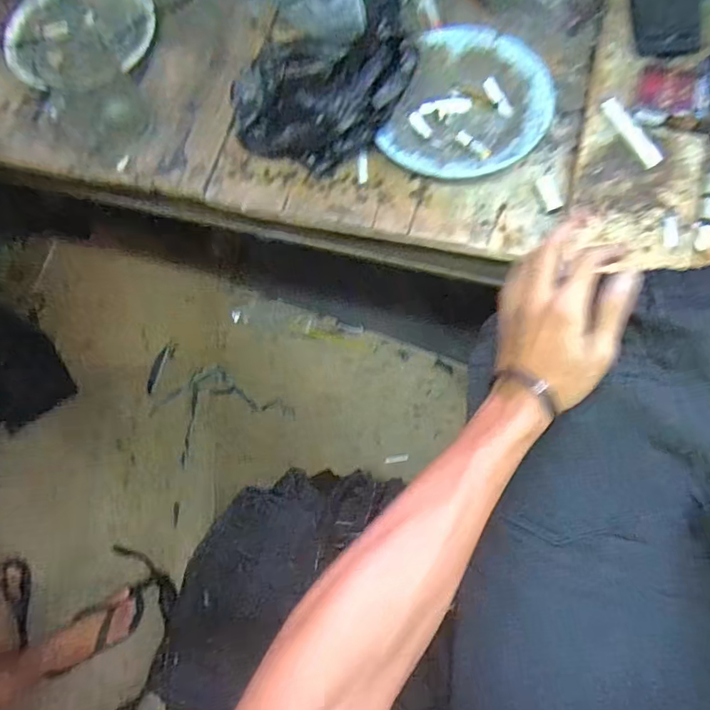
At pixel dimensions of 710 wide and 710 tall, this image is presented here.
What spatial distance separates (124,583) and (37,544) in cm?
28.6

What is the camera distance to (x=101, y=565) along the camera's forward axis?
123.9cm

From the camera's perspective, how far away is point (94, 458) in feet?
4.34

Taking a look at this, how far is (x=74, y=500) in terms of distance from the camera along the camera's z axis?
1.32 meters

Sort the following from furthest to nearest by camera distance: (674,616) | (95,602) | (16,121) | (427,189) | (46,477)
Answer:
(46,477)
(95,602)
(16,121)
(427,189)
(674,616)

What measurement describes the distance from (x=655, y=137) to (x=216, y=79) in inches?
19.41

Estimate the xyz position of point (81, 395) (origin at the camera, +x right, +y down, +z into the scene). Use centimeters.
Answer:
(-69.4, 11.8, 138.6)

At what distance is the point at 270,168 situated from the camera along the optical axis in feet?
1.91

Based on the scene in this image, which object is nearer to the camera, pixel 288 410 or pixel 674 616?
pixel 674 616

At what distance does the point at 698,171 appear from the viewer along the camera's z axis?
480mm

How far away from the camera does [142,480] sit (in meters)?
1.30

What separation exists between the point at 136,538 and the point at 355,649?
1.18m

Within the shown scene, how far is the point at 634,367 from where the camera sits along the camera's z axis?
0.40 meters

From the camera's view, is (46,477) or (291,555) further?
(46,477)

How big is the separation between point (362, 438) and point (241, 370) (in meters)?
0.36

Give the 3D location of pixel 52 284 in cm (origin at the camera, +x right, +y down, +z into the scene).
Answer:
(-81.6, -17.8, 151.8)

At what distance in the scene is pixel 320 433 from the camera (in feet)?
4.24

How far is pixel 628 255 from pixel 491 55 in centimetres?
27.6

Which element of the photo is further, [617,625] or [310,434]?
[310,434]

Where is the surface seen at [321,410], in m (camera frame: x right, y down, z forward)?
(-0.081, 0.152, 1.312)

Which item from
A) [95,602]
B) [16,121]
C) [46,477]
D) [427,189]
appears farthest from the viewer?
[46,477]

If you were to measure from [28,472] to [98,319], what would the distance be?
0.43m

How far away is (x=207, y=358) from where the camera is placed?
136.3 centimetres
